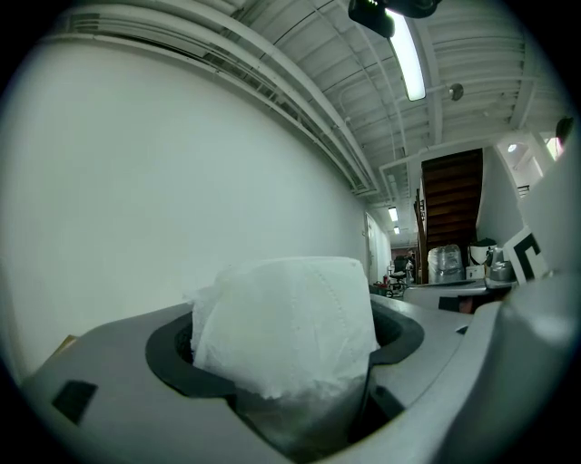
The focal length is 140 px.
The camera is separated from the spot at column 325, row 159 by 1930 millimetres.
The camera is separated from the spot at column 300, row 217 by 1283 millimetres.
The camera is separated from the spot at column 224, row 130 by 818 millimetres.
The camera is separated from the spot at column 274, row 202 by 1078 millimetres.
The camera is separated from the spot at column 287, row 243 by 1121 millimetres.
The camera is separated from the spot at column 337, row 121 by 1231 millimetres.
